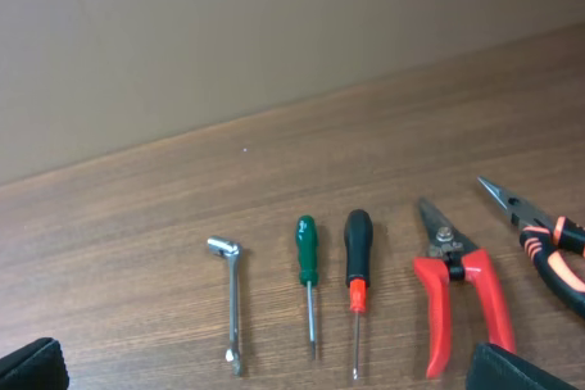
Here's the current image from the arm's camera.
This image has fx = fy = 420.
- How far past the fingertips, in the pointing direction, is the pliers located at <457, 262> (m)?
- Approx. 0.178 m.
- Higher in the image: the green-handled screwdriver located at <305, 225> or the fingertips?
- The green-handled screwdriver located at <305, 225>.
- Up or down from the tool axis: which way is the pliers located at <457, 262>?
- Down.
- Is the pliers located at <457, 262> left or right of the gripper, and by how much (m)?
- Right: 0.132 m.
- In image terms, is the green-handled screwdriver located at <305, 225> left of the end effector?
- No.
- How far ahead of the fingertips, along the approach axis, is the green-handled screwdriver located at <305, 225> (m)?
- Approx. 0.247 m.
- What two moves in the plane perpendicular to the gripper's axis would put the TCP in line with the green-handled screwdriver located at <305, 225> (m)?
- Right: 0.032 m and down: 0.089 m.
